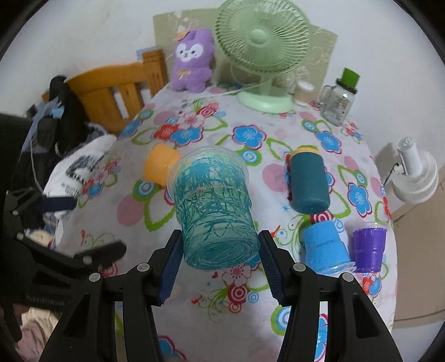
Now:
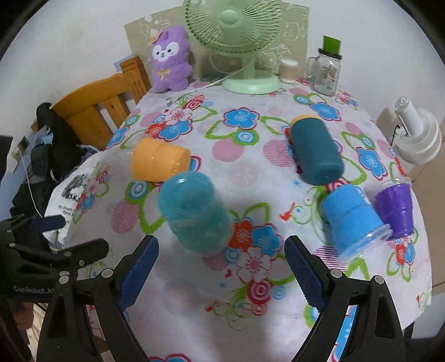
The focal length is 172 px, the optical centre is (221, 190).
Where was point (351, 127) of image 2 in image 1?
[349, 161]
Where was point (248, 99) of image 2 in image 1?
[259, 116]
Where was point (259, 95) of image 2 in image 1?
[270, 114]
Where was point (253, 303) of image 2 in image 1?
[231, 302]
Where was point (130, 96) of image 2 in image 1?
[146, 86]
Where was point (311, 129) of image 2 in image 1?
[309, 164]
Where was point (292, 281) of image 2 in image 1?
[265, 290]
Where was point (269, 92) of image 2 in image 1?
[280, 113]
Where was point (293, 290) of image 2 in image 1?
[265, 297]
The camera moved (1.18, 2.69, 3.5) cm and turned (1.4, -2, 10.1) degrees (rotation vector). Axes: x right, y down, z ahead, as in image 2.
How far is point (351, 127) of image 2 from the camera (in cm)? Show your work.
Same point in image 1: (349, 161)
Lens distortion: too large to triangulate
Estimated depth ~ 29.6 cm
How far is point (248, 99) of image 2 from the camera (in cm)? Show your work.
Same point in image 1: (259, 116)
Lens distortion: too large to triangulate
Estimated depth ~ 37.6 cm
